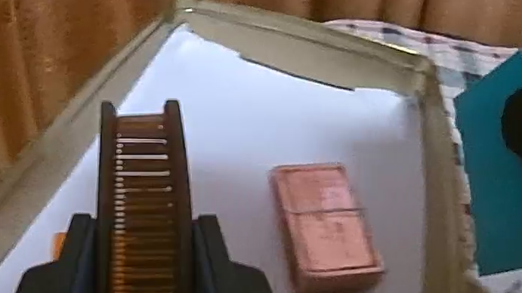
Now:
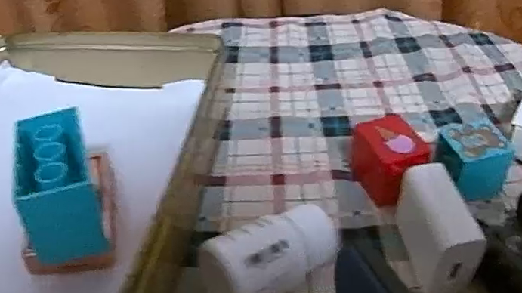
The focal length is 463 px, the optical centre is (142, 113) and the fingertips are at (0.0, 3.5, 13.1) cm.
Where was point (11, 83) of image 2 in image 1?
[189, 50]
